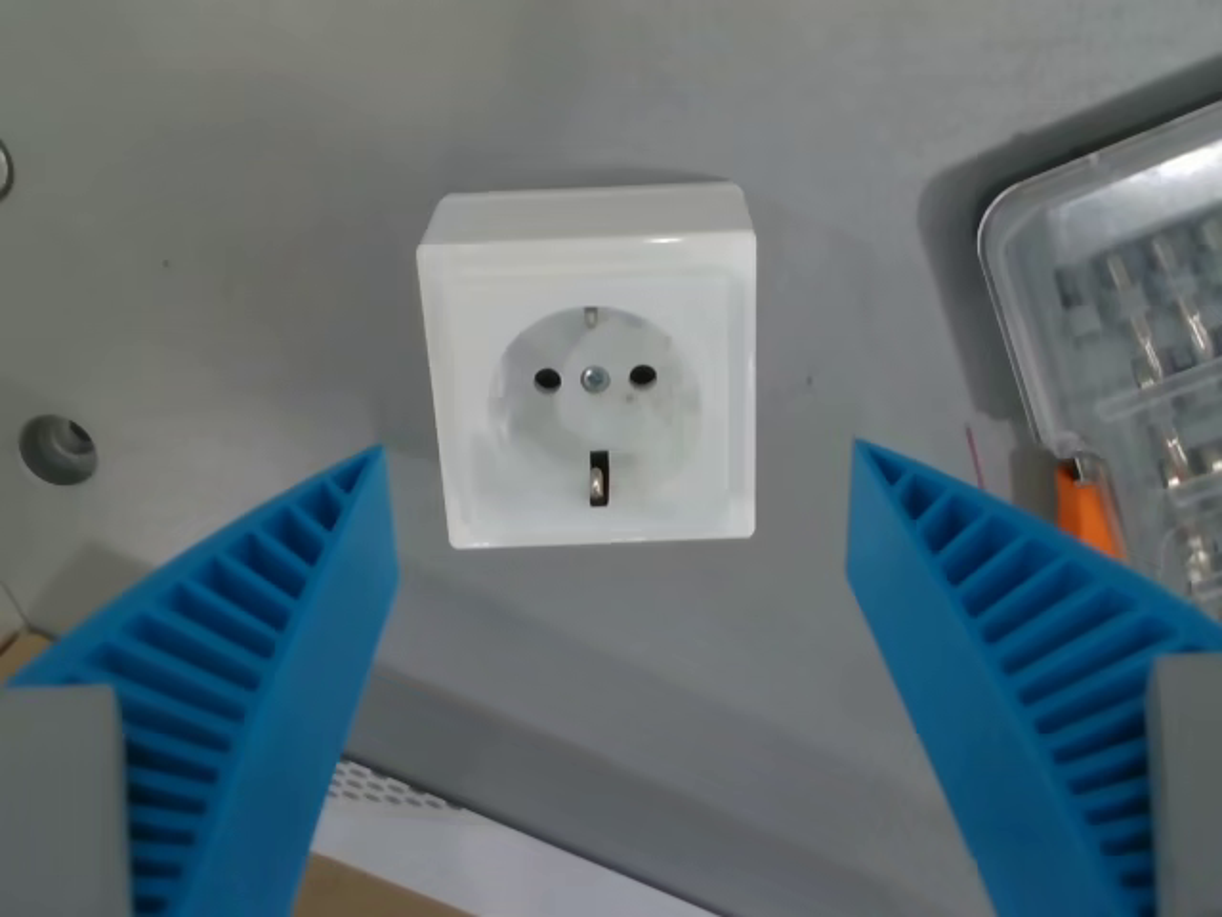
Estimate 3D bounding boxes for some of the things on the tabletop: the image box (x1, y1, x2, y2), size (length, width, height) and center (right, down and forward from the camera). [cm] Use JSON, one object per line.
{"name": "white power socket", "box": [418, 183, 756, 548], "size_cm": [6.0, 5.9, 5.0], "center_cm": [-0.3, -2.2, 23.6]}

